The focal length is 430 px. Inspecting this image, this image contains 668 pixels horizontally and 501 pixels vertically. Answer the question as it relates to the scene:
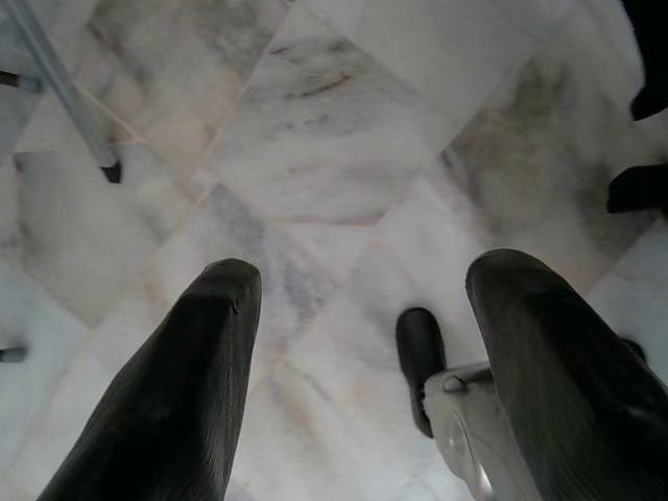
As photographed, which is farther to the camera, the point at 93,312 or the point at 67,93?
the point at 93,312

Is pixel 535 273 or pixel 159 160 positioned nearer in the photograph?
pixel 535 273

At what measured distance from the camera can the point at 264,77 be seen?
0.686 metres

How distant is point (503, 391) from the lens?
0.085 metres

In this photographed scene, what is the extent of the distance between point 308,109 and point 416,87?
6.84 inches

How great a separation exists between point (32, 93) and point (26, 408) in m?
0.534

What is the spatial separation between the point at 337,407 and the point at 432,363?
0.544ft

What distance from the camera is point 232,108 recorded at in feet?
2.261

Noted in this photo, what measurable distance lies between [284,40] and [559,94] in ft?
1.439

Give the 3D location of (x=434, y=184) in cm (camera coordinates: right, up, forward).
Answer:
(14.4, 10.4, 65.6)

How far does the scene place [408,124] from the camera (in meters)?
0.663

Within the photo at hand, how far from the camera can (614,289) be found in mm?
626

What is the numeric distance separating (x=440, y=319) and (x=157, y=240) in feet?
1.547

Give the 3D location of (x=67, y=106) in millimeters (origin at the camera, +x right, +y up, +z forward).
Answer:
(-381, 202, 585)

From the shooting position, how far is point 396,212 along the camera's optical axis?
660mm

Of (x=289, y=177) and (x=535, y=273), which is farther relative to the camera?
(x=289, y=177)

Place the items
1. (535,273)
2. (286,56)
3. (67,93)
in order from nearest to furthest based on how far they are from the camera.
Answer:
(535,273), (67,93), (286,56)

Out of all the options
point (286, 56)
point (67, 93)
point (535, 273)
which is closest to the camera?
point (535, 273)

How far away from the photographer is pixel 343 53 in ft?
2.220

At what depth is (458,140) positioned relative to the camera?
655 mm

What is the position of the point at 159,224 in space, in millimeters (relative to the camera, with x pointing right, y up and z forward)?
(-298, 44, 694)

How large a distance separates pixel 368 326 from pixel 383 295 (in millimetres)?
52

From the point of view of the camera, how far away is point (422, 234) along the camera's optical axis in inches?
25.80
